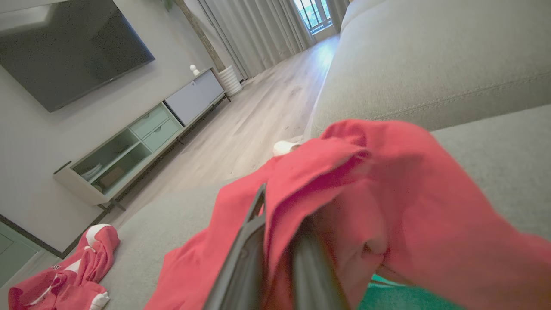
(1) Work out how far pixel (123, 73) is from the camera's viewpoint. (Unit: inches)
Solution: 81.5in from the camera.
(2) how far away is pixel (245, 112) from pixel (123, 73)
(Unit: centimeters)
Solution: 127.4cm or so.
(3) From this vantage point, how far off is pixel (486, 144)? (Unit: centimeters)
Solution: I'd estimate 17.2cm.
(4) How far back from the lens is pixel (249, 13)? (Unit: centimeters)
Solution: I'd say 312.4cm.
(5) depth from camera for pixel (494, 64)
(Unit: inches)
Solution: Around 11.1in.
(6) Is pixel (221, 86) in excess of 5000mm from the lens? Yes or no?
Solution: no
